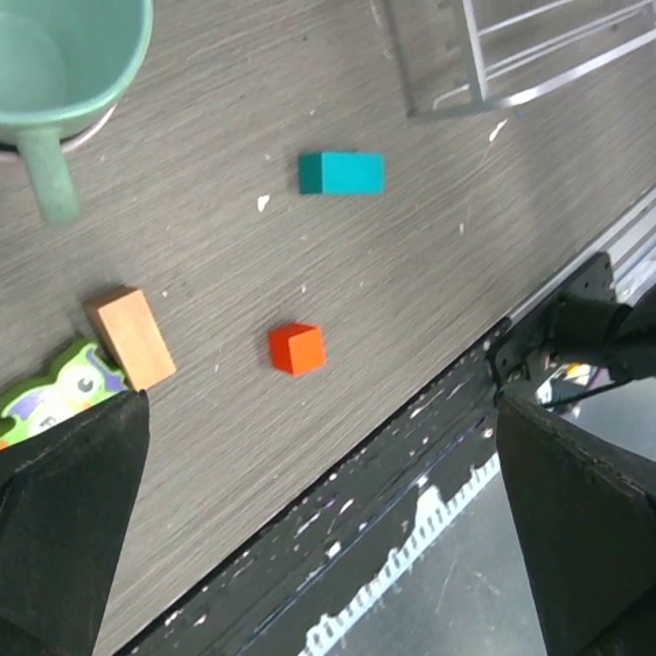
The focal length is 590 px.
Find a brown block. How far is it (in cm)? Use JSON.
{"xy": [119, 313], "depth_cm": 29.6}
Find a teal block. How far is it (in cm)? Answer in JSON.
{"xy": [336, 174], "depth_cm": 36.4}
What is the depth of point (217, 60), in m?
0.332
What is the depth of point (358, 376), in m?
0.434
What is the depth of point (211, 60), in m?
0.329
